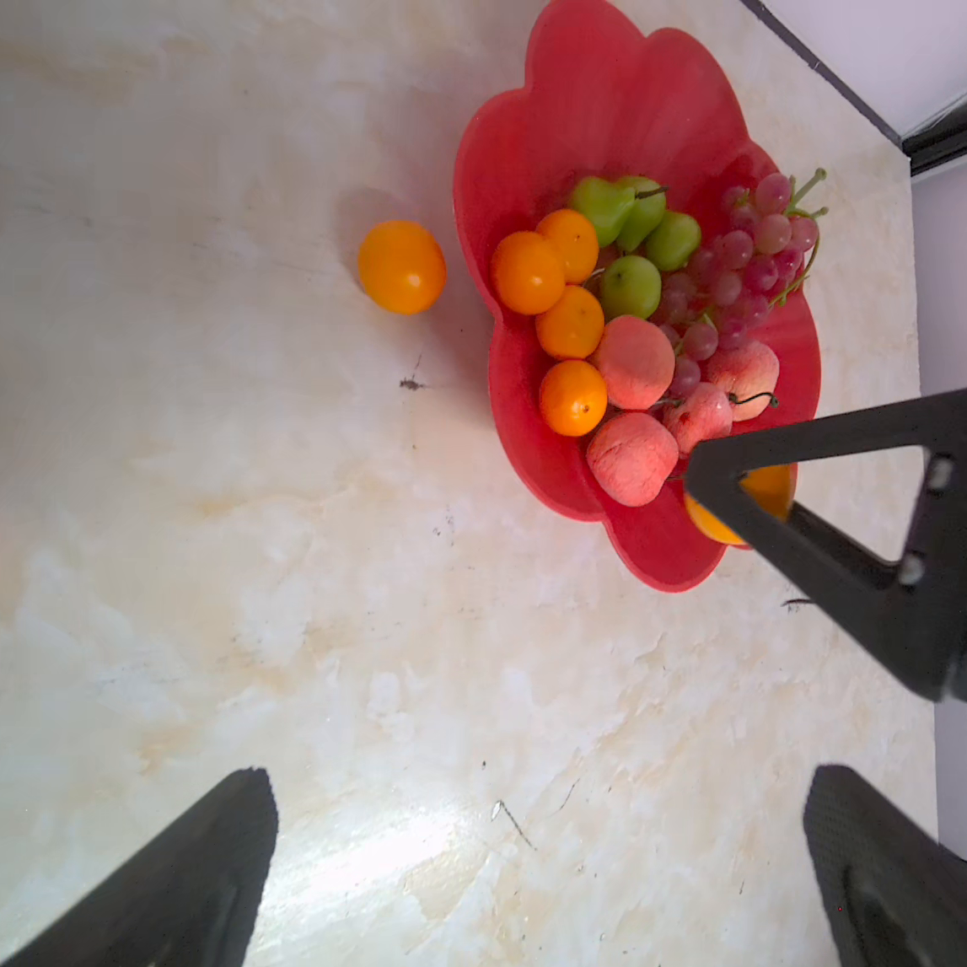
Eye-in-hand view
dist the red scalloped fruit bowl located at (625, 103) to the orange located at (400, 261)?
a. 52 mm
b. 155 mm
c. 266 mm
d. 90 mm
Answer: b. 155 mm
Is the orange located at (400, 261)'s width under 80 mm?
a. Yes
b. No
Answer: a. Yes
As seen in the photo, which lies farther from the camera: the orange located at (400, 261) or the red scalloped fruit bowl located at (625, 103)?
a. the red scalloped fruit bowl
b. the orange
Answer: a. the red scalloped fruit bowl
